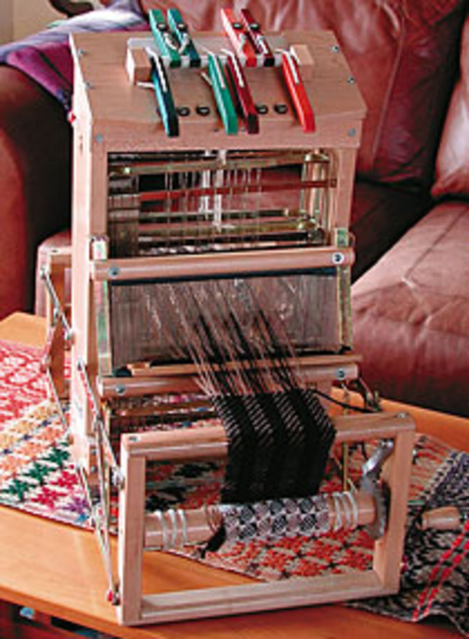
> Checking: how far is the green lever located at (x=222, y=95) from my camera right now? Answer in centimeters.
Depth: 200 centimetres.
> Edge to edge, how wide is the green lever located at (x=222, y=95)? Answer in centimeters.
About 2 centimetres across.
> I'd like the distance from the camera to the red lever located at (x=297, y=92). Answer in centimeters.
I'd say 202 centimetres.
